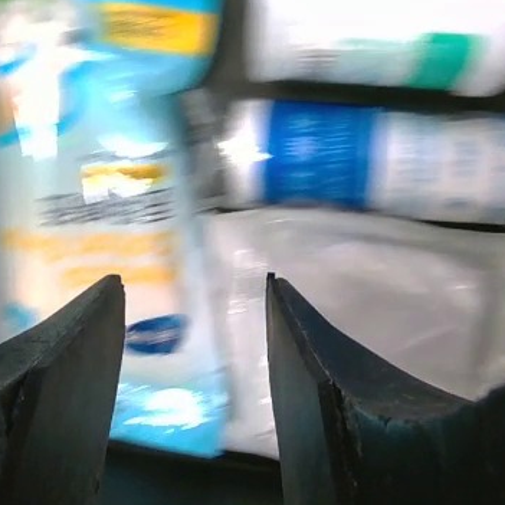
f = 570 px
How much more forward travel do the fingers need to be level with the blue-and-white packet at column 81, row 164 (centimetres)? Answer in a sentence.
Looking down the gripper's axis, the fingertips are behind the blue-and-white packet at column 81, row 164 by 4.6 cm.
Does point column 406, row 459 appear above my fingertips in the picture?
No.
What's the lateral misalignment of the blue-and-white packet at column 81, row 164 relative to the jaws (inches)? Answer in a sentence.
For the fingers to line up with the blue-and-white packet at column 81, row 164, the hand should shift 1.5 in to the left.
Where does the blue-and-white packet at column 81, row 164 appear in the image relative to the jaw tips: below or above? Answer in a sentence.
In the image, the blue-and-white packet at column 81, row 164 is above the jaw tips.
